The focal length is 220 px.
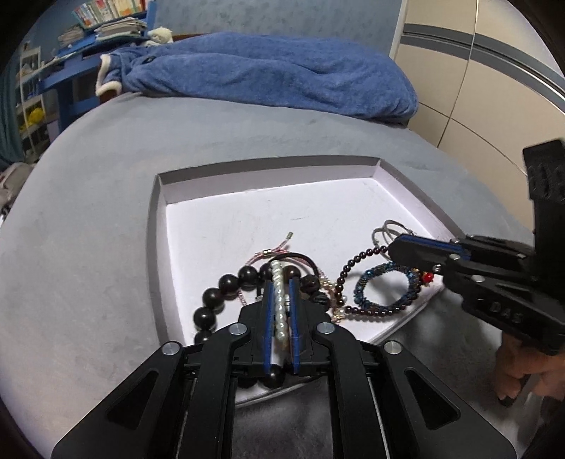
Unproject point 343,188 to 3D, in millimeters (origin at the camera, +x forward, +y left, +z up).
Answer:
(265, -77, 56)

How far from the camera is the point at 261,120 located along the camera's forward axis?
1.482 ft

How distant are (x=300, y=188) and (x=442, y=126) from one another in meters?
1.532

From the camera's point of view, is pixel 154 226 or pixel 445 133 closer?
pixel 154 226

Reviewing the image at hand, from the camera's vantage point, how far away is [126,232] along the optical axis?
160 mm

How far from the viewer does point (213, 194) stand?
0.693 feet

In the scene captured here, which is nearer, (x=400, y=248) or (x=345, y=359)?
(x=345, y=359)

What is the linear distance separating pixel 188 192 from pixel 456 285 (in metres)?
0.227

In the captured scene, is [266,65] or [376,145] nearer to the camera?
[376,145]

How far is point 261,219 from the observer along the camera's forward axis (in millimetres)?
201

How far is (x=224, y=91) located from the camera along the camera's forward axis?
0.645 m

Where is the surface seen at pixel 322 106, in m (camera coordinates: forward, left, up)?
(0.738, -0.156, 0.496)

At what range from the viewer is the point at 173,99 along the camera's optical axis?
57.7 centimetres

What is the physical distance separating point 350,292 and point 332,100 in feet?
2.712

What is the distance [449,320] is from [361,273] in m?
0.105

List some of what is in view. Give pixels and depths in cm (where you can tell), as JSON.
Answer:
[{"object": "blue blanket", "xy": [268, 78], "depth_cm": 66.0}, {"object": "wide grey bed", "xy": [106, 219], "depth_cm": 16.5}, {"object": "beige wardrobe", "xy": [487, 81]}]

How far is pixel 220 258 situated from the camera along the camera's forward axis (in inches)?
6.32

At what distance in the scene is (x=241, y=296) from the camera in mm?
140
